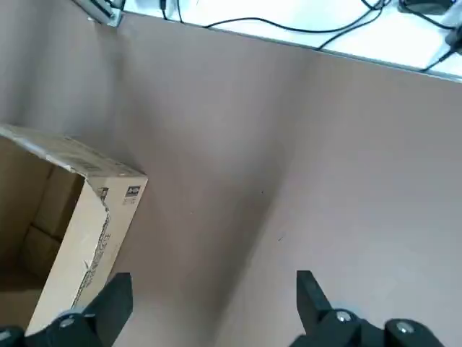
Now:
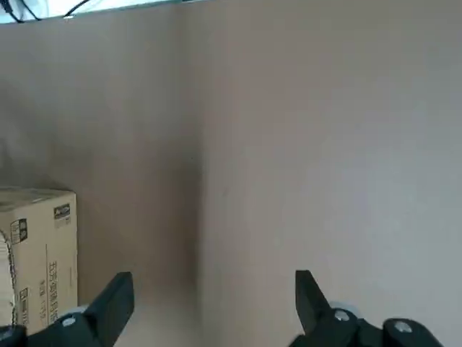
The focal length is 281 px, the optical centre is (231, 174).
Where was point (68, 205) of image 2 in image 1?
[138, 187]
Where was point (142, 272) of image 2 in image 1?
[176, 275]
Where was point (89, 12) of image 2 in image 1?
[228, 31]
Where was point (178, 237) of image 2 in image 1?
[223, 257]
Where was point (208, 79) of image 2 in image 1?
[310, 127]
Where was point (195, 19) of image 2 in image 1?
[320, 70]
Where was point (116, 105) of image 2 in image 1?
[217, 118]
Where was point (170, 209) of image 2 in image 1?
[227, 229]
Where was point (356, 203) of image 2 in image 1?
[410, 300]
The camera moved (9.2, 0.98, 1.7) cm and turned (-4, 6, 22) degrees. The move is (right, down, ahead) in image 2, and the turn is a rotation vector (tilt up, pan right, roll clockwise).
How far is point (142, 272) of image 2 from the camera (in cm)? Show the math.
Same point in image 1: (176, 275)
Lens distortion: small
Corrected for the turn = (176, 275) rotated by (4, -6, -22) degrees = (186, 274)
Disparity in x = 186 − 142 = 44 px
Pixels from centre = 186 − 231 = -45 px
Depth = (focal length × move right − pixels from centre × move ahead) / disparity = (281 × 9.2 − (-45) × 1.7) / 44 = (2585.2 − (-76.5)) / 44 = 2661.7 / 44 = 60.5 cm
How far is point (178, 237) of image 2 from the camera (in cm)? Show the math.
Same point in image 1: (223, 257)
Lens distortion: small
Corrected for the turn = (223, 257) rotated by (4, -6, -22) degrees = (222, 239)
Disparity in x = 222 − 178 = 44 px
Pixels from centre = 222 − 231 = -9 px
Depth = (focal length × move right − pixels from centre × move ahead) / disparity = (281 × 9.2 − (-9) × 1.7) / 44 = (2585.2 − (-15.3)) / 44 = 2600.5 / 44 = 59.1 cm
